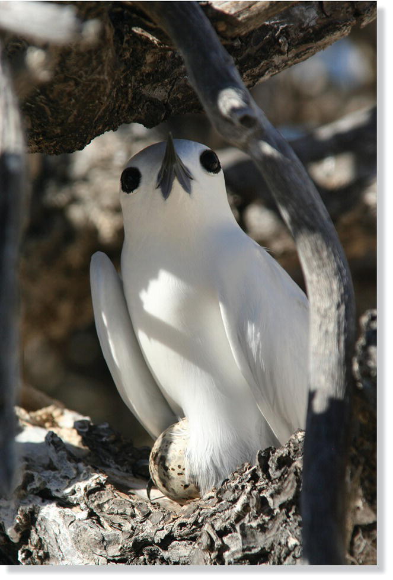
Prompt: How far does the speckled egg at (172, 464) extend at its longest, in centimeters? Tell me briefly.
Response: The longest visible dimension of the speckled egg at (172, 464) is 4.1 cm.

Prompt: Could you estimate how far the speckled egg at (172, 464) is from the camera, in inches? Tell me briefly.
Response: The camera sees the speckled egg at (172, 464) at a depth of 21.1 in.

